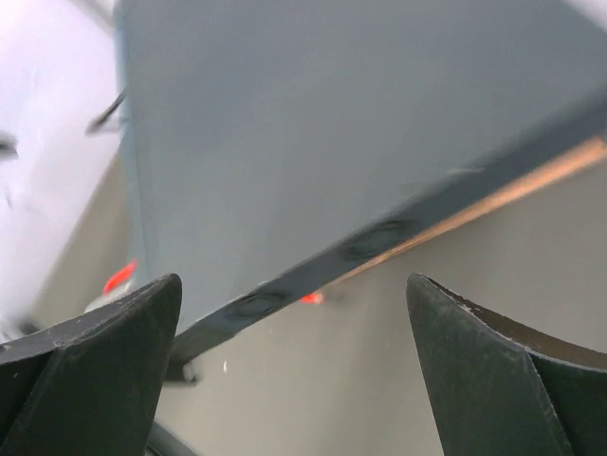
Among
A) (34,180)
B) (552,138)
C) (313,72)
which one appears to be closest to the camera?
(552,138)

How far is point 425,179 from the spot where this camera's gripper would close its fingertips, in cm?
7.9

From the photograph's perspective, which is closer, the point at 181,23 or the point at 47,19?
the point at 181,23

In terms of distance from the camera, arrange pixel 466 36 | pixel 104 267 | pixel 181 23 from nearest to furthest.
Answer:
pixel 466 36 < pixel 181 23 < pixel 104 267

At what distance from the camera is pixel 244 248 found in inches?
8.39

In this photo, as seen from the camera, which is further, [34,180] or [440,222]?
[34,180]

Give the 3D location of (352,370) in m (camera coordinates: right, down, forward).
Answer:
(0.062, 0.174, 0.466)

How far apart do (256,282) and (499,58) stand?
0.537 ft

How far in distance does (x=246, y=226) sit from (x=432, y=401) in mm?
137

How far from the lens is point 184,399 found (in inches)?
22.02

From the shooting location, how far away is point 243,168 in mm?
236

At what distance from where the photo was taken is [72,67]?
0.84 m

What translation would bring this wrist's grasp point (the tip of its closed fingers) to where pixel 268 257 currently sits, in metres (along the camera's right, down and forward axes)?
(-0.015, -0.006, 0.053)

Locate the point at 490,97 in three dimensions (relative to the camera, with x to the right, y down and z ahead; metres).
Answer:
(0.087, -0.062, 0.171)

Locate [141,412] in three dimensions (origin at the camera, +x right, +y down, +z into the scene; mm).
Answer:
(-49, 55, 111)

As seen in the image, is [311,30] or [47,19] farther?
[47,19]

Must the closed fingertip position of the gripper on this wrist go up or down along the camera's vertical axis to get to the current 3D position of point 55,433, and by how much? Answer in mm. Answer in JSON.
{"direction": "down", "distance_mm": 20}

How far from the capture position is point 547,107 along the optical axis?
156 mm

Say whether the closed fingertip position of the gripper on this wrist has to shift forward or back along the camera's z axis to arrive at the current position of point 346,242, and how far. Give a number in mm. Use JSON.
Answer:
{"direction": "forward", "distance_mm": 38}

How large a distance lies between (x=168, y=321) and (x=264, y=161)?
0.12 metres

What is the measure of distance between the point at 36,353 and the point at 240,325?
0.555ft

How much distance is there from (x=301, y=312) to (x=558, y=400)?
47.3cm

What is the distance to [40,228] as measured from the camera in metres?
0.86

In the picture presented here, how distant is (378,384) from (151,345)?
38.6 centimetres

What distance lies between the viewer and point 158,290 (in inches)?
4.88

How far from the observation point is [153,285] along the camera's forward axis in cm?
12.5

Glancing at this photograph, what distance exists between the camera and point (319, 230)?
192 mm
